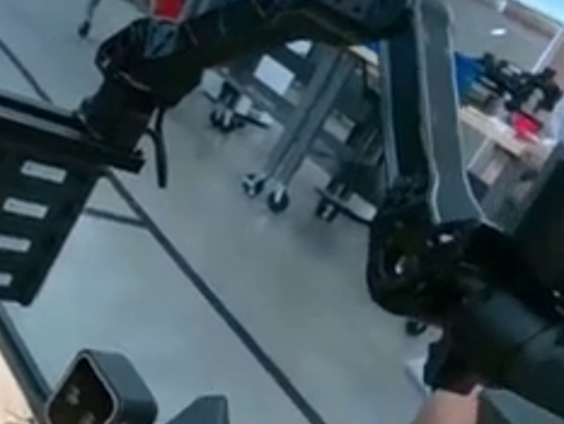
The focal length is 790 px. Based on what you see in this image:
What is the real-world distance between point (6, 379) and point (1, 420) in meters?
0.037

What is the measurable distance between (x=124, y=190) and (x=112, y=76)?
270.3cm

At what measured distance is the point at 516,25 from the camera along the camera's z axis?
5.357 meters

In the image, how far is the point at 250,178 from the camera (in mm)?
4499

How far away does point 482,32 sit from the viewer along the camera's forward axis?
16.751 feet

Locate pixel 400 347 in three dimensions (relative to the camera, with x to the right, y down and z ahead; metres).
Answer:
(0.527, 0.608, 3.466)

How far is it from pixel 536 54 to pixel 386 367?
284.3cm

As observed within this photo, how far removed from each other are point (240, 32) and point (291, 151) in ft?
11.876

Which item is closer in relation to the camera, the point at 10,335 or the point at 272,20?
the point at 10,335

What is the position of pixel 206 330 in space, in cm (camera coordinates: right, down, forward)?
(-25.3, 40.1, 260.9)

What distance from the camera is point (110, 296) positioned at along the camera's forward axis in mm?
2475

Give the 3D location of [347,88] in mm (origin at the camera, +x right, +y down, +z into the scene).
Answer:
(352, -660, 4329)

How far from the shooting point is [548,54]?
16.874ft

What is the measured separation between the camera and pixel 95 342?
2.187 meters

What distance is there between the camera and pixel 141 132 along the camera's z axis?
2.740 ft

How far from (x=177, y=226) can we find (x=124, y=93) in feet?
8.489

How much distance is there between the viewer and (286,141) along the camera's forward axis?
14.276 feet

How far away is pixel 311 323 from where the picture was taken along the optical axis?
10.407 ft
